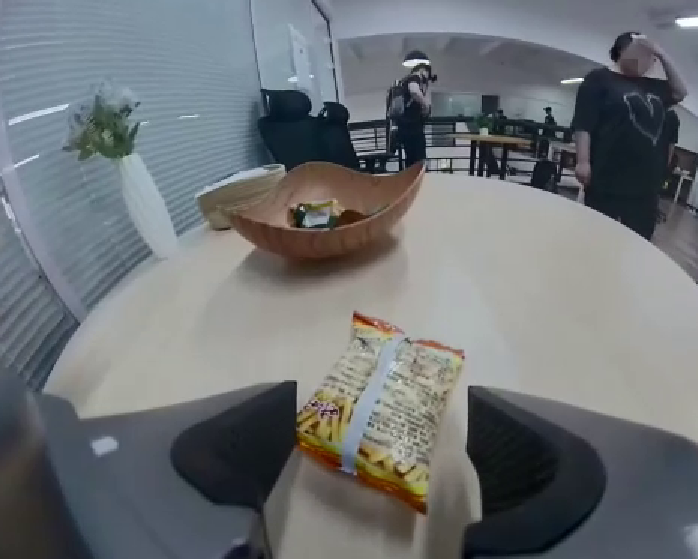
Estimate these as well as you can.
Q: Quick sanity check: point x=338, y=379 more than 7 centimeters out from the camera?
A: Yes.
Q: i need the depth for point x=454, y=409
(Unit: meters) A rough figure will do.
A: 0.11 meters.
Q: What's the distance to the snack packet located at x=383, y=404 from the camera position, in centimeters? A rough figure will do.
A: 10 centimeters.
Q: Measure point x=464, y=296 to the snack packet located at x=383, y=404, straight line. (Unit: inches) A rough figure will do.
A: 5 inches.
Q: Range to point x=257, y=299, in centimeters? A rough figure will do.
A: 24 centimeters.
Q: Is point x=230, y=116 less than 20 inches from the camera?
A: No.
